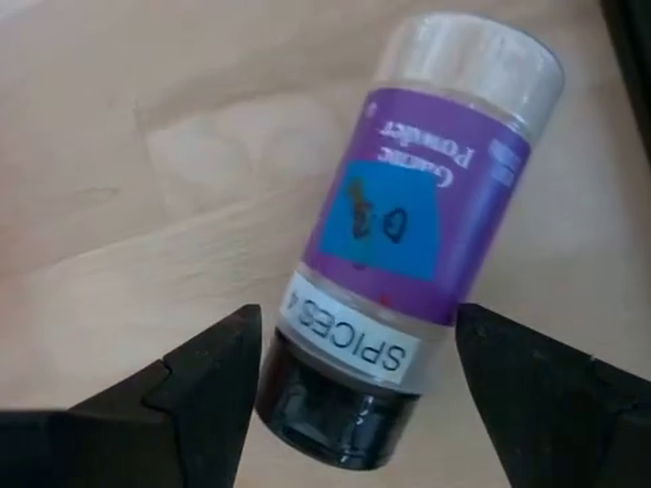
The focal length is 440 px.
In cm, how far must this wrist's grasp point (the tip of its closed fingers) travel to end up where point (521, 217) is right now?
6.9

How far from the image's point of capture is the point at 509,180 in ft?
0.344

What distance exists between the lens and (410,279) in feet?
0.331

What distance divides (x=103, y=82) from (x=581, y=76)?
16.1cm

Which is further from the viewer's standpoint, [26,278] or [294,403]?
[26,278]

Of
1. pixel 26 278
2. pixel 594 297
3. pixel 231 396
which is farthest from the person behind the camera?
pixel 26 278

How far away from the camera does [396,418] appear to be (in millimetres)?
106

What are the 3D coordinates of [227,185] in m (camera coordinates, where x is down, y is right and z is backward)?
(-0.021, -0.034, -0.153)

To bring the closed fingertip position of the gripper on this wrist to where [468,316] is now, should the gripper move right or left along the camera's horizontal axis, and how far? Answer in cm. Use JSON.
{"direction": "right", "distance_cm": 2.4}

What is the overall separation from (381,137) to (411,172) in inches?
0.45

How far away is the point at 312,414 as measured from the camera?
103 mm

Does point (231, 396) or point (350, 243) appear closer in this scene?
point (231, 396)

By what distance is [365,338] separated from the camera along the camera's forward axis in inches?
3.98

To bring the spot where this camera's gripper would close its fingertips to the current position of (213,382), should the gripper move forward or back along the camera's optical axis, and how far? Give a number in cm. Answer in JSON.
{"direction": "back", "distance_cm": 3.8}

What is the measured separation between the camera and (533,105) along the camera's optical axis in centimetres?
10.3

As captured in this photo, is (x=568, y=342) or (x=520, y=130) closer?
(x=520, y=130)

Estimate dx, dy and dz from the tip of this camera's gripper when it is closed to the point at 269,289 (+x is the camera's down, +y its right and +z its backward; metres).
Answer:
(-0.004, -0.028, -0.043)

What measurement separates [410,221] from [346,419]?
48mm

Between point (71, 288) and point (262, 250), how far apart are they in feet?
0.251

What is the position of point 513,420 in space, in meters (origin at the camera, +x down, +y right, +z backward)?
(0.033, 0.035, -0.082)

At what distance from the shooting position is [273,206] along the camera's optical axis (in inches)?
5.94

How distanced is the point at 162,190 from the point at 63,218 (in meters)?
0.041

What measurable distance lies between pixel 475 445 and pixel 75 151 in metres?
0.176

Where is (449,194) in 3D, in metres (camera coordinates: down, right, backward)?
(-0.011, 0.028, -0.100)

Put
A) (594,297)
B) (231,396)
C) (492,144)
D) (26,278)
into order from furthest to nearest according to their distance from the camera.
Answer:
(26,278)
(594,297)
(492,144)
(231,396)

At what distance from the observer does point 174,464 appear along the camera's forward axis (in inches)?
2.27

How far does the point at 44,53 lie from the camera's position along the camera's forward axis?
159 mm
